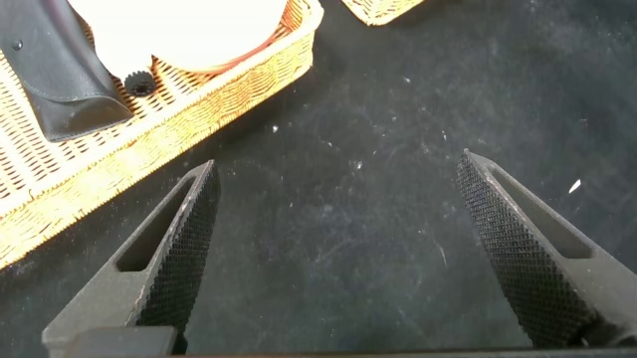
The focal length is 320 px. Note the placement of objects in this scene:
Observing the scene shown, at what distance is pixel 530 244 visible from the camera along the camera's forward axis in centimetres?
8.1

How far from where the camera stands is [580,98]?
0.377 meters

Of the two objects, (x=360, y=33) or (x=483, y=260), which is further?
(x=360, y=33)

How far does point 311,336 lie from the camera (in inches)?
10.46

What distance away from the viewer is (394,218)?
306 millimetres

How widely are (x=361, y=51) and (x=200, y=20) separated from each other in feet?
0.578

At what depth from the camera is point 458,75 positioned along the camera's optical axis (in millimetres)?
368

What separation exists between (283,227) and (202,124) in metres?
0.117

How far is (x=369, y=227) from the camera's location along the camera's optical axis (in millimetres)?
301

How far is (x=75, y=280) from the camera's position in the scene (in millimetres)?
258

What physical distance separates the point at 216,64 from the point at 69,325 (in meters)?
0.239

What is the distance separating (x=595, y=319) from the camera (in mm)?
64

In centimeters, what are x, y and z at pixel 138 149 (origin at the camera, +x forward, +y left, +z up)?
(25.2, 13.6, 2.2)

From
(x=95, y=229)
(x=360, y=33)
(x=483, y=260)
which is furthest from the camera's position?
(x=360, y=33)

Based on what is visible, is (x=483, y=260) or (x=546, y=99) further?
(x=546, y=99)

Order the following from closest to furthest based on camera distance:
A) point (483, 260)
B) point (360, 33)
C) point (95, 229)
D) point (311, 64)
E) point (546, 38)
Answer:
1. point (95, 229)
2. point (483, 260)
3. point (311, 64)
4. point (360, 33)
5. point (546, 38)

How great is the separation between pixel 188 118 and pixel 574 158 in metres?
0.401

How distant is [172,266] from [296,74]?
0.935ft

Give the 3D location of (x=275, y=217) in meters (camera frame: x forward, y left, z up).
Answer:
(0.294, 0.034, -0.036)

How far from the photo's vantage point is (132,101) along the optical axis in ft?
0.990

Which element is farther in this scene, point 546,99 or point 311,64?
point 546,99

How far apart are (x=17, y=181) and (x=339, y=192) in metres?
0.281

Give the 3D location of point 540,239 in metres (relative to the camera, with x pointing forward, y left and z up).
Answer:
(0.079, -0.057, -0.015)
